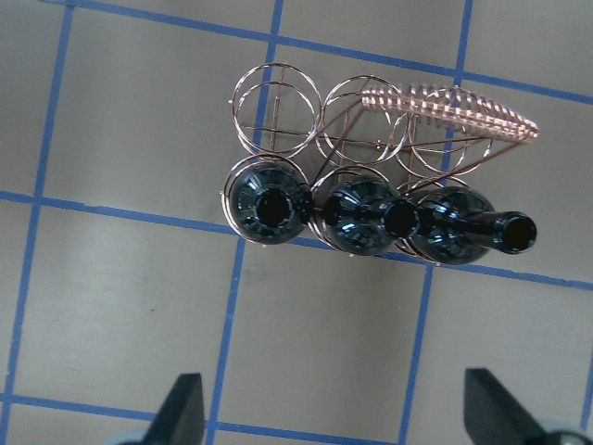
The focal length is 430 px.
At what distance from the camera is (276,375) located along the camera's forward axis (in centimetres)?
53.0

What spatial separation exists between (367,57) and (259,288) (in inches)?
12.46

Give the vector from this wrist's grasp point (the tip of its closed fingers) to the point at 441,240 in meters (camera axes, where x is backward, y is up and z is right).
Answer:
(-0.212, 0.042, 0.110)

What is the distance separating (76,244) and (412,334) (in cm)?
42.7

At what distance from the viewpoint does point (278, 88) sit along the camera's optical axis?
0.523m

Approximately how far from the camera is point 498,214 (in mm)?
303

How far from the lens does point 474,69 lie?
54.2 centimetres

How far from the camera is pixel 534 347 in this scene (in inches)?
21.83

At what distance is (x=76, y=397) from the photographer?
1.684 ft

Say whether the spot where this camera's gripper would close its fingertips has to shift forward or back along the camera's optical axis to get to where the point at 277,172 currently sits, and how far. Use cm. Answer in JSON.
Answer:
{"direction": "forward", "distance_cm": 20.5}

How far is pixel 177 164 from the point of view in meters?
0.518

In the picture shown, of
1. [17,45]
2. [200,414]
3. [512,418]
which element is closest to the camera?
[512,418]

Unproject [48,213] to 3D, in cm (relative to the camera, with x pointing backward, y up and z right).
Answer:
(-50.7, 0.7, -30.1)

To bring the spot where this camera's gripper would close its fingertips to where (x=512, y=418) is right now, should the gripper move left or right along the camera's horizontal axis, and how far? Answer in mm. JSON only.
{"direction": "right", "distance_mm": 45}

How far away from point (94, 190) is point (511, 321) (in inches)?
21.52

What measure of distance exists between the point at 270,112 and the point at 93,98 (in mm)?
211

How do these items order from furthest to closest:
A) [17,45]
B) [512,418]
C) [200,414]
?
1. [17,45]
2. [200,414]
3. [512,418]

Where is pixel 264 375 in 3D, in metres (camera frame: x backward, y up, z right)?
(-0.529, -0.192, -0.046)

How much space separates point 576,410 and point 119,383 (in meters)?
0.588

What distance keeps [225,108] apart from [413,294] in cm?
32.8

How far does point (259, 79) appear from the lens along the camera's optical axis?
0.523 metres

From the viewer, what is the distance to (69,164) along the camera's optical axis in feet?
1.668

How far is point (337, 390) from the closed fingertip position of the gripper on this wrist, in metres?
0.408

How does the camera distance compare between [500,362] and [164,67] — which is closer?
[164,67]

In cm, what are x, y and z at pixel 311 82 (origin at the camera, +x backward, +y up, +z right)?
(-52.1, 16.8, 1.2)

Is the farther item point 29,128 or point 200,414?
point 29,128
